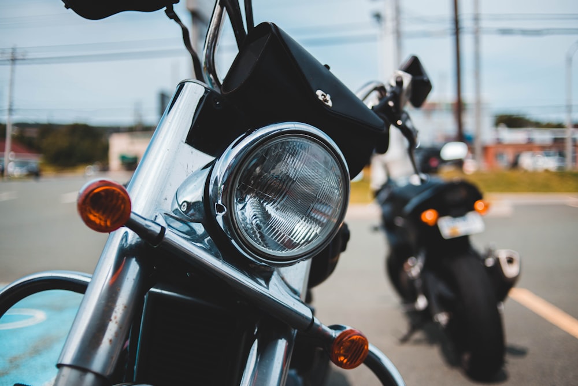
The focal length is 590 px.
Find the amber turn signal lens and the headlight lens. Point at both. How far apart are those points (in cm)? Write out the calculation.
Amber turn signal lens: pixel (104, 205), depth ≈ 73.9 cm
Headlight lens: pixel (286, 195), depth ≈ 84.5 cm
Offset in the image plane ≈ 22.8 cm
Depth offset = 84.5 - 73.9 = 10.6 cm
Distance = √(offset in the image plane² + depth offset²) = √(22.8² + 10.6²) = 25.1 cm
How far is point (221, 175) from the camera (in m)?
0.791
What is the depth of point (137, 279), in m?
0.779
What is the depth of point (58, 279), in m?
0.953
